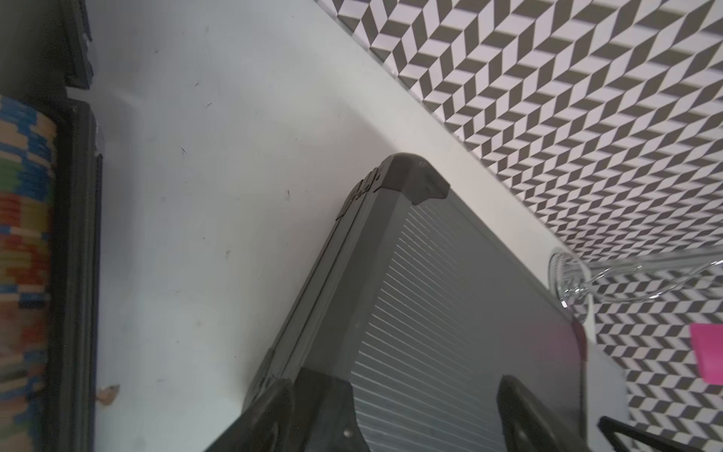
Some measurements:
Camera-wise, the surface at (x=125, y=323) or the surface at (x=162, y=40), which is closer?
Answer: the surface at (x=125, y=323)
Camera-wise, the surface at (x=281, y=162) or the surface at (x=200, y=315), which is closer?
Answer: the surface at (x=200, y=315)
Camera-wise, the surface at (x=403, y=18) or the surface at (x=260, y=327), which is closer?
Answer: the surface at (x=260, y=327)
Please tell me the depth of the surface at (x=189, y=252) as seen from the camera.
Answer: 186mm
